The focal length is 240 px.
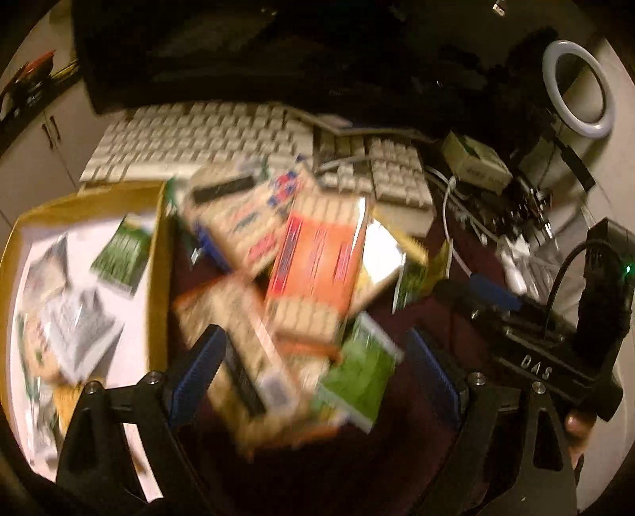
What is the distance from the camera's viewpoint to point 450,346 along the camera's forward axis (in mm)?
189

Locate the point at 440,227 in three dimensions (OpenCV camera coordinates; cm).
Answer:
(15.1, -4.1, 26.4)

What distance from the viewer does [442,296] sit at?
5.75 inches

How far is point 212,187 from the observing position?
0.597ft

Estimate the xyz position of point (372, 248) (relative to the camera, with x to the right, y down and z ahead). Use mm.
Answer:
(42, -10, 179)

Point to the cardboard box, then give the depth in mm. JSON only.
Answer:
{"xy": [157, 278], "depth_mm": 141}

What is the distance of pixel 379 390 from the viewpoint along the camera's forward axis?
5.56 inches

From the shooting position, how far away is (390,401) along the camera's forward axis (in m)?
0.16

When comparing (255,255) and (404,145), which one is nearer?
(255,255)

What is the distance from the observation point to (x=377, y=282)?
0.561 ft

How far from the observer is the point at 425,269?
7.29 inches

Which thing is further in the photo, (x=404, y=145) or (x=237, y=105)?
(x=404, y=145)

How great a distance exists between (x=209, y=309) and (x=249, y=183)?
110mm

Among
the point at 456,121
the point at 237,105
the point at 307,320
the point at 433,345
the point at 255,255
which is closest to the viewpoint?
the point at 433,345

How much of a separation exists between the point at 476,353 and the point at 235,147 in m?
0.32

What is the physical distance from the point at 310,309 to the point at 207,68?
11.28 inches

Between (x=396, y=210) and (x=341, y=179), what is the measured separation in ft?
0.23

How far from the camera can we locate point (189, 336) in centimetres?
14.1
